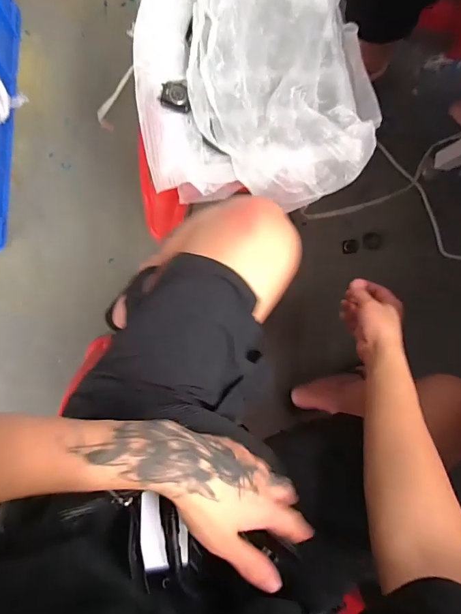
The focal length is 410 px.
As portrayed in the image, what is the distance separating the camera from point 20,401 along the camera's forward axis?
2.991 feet

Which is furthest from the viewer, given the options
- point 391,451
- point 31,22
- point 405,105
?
point 405,105

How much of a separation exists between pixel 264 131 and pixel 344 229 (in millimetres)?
566

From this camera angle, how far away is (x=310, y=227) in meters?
1.026

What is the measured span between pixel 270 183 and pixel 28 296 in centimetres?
64.7

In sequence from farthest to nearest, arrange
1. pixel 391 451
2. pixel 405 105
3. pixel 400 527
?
pixel 405 105
pixel 391 451
pixel 400 527

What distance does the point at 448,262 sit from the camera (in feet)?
3.206

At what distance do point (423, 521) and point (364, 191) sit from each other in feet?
2.673

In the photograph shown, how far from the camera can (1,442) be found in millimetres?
285

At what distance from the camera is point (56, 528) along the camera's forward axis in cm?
34.9

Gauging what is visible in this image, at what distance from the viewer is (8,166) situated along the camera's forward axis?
0.904m

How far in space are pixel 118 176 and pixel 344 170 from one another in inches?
22.62

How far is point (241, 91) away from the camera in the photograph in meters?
0.532

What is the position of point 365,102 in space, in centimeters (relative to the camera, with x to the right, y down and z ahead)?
(19.2, -29.2, 60.8)

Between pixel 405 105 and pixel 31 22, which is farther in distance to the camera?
pixel 405 105

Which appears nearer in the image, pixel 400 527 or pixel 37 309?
pixel 400 527

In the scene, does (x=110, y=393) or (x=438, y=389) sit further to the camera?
(x=438, y=389)

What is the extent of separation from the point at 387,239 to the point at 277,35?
24.72 inches

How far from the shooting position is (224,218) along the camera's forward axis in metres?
0.459

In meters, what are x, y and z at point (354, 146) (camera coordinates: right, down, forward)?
(0.163, -0.212, 0.560)

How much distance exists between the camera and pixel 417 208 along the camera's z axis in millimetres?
1053

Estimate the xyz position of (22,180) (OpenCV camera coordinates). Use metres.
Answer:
(-0.474, -0.288, 0.912)

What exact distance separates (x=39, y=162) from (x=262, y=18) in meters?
0.605
